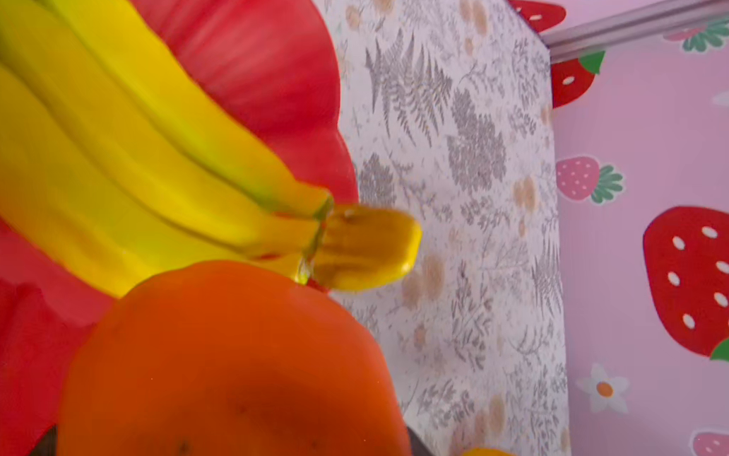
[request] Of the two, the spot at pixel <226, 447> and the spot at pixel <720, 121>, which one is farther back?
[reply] spot at pixel <720, 121>
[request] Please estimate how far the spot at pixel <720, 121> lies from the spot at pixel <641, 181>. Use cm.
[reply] 10.4
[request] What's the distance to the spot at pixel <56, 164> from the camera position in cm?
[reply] 13.7
